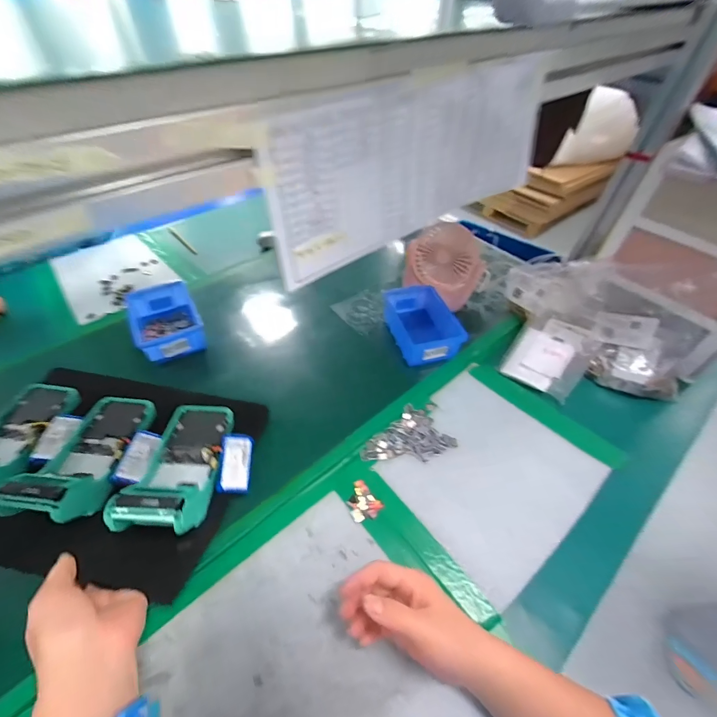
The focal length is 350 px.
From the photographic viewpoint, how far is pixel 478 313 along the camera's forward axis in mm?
667

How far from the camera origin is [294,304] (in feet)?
2.489

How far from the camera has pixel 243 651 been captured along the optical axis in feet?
1.052

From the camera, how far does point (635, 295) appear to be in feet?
1.908

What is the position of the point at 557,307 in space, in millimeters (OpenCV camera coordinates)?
(344, -88, 614)

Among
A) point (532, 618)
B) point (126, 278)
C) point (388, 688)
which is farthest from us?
point (126, 278)

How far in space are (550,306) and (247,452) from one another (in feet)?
1.807

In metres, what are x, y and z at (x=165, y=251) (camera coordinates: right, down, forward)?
(-0.447, -0.247, 0.802)

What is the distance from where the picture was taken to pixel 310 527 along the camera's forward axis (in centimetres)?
40.8

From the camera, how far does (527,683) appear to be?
28.0 cm

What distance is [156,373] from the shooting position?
2.032 ft

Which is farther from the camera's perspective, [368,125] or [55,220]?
[368,125]

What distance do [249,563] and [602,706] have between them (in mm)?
336

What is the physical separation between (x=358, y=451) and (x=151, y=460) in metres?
0.258

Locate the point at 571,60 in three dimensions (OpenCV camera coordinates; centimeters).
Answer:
(19.6, -27.4, 33.2)

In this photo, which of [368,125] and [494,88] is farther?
[494,88]

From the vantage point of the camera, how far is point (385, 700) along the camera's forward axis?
0.310 metres

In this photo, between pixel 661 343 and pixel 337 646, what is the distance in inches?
24.17

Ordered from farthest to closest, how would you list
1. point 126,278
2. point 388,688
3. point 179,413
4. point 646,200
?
point 126,278
point 646,200
point 179,413
point 388,688

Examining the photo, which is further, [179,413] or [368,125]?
[179,413]

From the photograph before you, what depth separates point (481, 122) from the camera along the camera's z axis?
0.302 metres

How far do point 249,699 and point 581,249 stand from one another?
890 millimetres

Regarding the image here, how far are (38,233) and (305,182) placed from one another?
0.456ft
